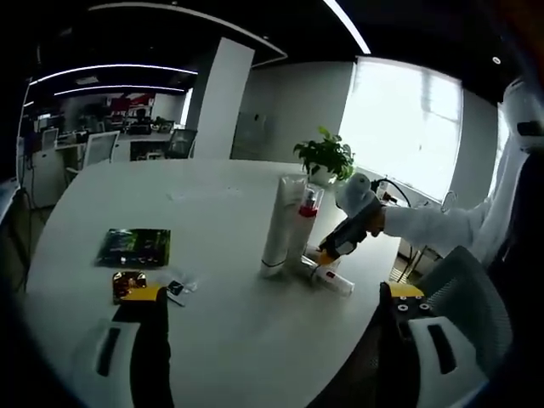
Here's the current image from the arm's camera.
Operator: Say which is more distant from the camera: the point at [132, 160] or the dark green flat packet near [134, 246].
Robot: point at [132, 160]
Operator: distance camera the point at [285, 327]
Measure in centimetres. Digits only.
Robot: 21.1
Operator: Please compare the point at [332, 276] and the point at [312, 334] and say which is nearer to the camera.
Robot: point at [312, 334]
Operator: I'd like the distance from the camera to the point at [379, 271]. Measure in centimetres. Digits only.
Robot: 37.1
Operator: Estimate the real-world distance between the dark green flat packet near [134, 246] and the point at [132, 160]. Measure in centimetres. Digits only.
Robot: 233.6
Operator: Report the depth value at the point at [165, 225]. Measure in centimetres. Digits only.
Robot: 36.2
